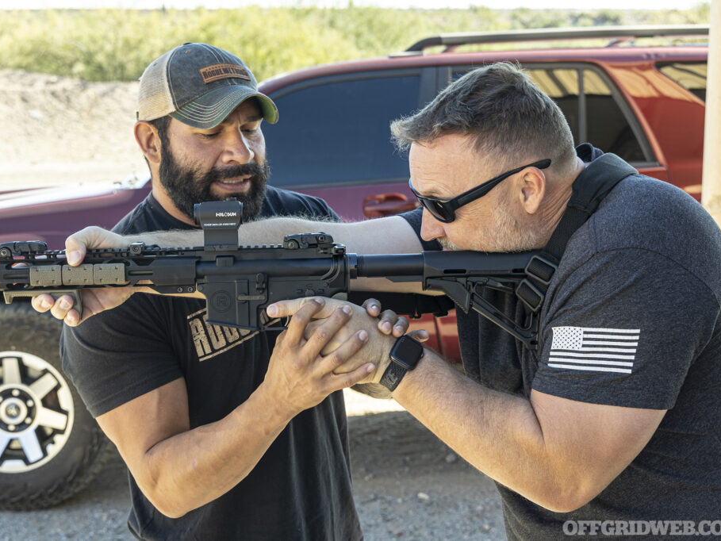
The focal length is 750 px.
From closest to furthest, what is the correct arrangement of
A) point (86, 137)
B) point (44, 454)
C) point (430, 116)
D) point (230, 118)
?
point (430, 116), point (230, 118), point (44, 454), point (86, 137)

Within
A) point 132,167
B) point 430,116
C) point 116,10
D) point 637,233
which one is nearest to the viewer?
point 637,233

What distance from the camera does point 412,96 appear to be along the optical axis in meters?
4.67

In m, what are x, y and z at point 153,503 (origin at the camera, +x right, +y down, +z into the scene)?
(-0.61, 0.68, 2.20)

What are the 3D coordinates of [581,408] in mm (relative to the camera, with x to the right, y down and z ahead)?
(504, 315, 1726)

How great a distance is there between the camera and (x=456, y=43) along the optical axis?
16.1 feet

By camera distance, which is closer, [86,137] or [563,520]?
[563,520]

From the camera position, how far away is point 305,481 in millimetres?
2387

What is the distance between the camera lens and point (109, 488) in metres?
4.51

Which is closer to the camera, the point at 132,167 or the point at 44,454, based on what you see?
the point at 44,454

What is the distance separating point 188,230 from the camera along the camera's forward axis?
7.95ft

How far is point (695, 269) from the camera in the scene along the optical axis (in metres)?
1.71

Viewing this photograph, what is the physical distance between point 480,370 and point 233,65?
1329 millimetres

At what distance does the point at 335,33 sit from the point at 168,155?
2668 cm

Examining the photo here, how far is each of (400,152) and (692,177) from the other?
5.67 ft

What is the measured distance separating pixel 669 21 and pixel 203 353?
137ft

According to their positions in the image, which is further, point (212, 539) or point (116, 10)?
point (116, 10)

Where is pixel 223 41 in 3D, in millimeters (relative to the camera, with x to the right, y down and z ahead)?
(-4390, -7320, 23965)

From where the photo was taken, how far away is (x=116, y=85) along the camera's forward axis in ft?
76.6

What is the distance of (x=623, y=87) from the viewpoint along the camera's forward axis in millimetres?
4610

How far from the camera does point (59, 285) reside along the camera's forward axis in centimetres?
206

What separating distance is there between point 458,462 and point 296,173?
208 cm

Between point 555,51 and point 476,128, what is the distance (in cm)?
300
